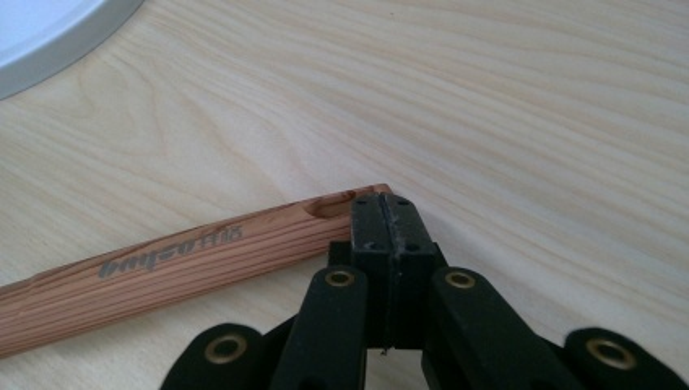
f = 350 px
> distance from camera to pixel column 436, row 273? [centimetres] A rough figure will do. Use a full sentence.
The image puts pixel column 436, row 273 at a depth of 7 centimetres.
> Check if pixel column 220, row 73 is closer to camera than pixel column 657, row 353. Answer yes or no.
no
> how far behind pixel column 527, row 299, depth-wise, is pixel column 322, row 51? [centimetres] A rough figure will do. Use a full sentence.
In this image, pixel column 322, row 51 is behind pixel column 527, row 299 by roughly 4 centimetres.
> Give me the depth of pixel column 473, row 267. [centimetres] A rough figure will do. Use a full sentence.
The image puts pixel column 473, row 267 at a depth of 11 centimetres.
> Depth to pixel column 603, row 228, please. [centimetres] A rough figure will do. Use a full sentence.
The camera sees pixel column 603, row 228 at a depth of 12 centimetres.
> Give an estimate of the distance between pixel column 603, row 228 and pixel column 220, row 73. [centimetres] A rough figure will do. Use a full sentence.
The Euclidean distance from pixel column 603, row 228 to pixel column 220, row 73 measures 16 centimetres.
